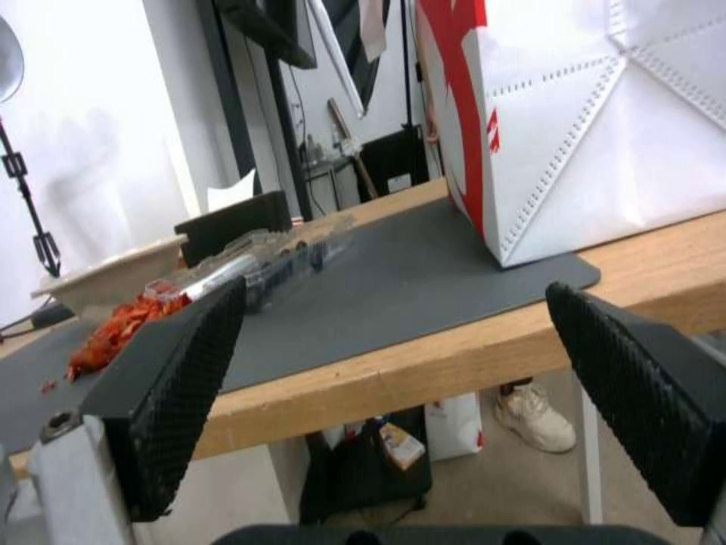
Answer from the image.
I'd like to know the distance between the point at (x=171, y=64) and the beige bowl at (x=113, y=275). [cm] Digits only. 52.2
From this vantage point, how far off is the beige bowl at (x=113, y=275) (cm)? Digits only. 53.2
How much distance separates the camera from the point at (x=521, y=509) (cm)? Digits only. 107.4
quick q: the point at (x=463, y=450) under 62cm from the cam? No.
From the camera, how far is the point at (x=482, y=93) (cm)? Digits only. 26.6
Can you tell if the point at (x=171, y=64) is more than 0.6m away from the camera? Yes.
